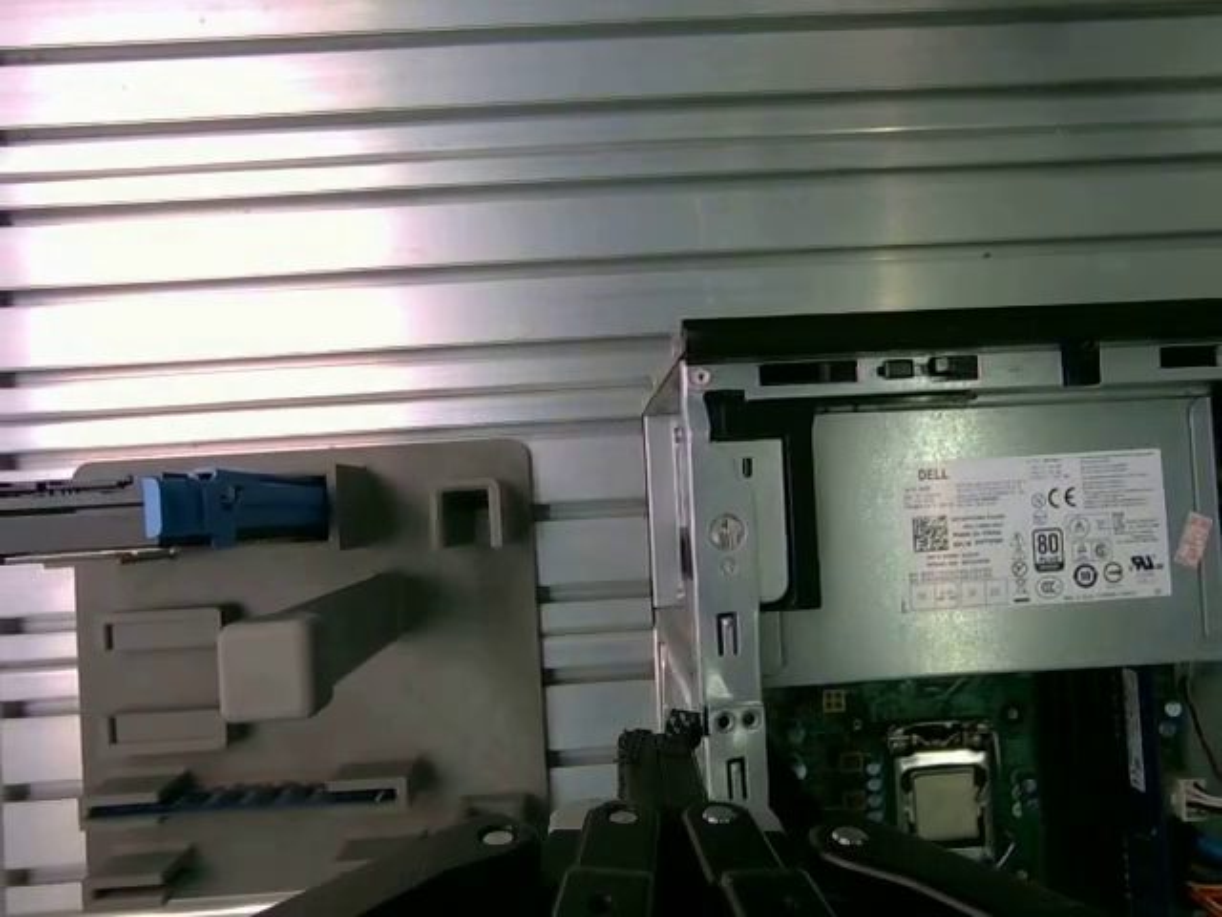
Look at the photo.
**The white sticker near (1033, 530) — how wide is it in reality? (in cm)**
Approximately 4.1 cm.

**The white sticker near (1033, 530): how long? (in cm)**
Approximately 7.6 cm.

